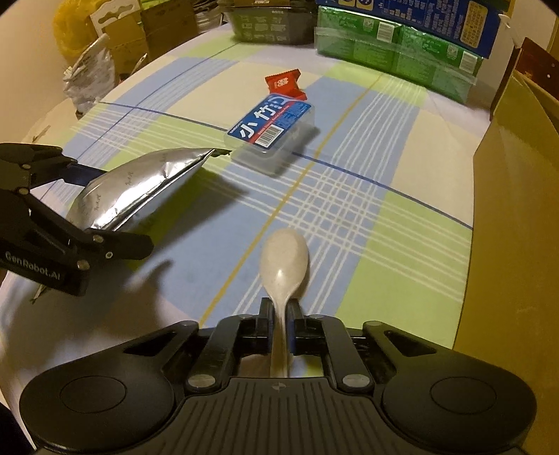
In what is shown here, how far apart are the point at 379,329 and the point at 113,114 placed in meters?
0.440

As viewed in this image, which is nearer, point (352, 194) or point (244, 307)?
point (244, 307)

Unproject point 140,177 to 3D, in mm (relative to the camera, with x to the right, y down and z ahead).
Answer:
(-99, -37, 168)

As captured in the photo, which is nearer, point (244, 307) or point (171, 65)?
point (244, 307)

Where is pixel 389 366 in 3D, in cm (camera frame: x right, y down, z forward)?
(3.0, 3.7, 6.0)

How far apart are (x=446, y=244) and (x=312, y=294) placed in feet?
0.407

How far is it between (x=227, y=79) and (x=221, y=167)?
0.628 ft

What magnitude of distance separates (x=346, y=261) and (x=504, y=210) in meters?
0.130

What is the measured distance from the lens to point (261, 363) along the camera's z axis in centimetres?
13.8

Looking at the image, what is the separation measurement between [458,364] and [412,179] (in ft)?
0.691

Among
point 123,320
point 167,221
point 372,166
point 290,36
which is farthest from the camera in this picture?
point 290,36

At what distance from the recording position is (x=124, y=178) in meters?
0.167

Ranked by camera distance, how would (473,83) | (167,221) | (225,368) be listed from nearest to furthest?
(225,368)
(167,221)
(473,83)

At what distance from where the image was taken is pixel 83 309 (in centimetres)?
17.0

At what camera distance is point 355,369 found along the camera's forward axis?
2.33 inches

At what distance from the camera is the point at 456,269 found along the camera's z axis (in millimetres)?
179

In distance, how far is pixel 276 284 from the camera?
0.147m

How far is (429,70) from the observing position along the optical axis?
0.300 metres

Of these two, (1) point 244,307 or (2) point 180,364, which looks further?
(1) point 244,307

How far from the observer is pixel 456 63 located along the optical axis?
0.870 ft

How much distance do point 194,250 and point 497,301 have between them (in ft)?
0.707

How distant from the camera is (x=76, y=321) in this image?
0.164 meters

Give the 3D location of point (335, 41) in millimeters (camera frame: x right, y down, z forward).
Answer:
(91, -304, 346)
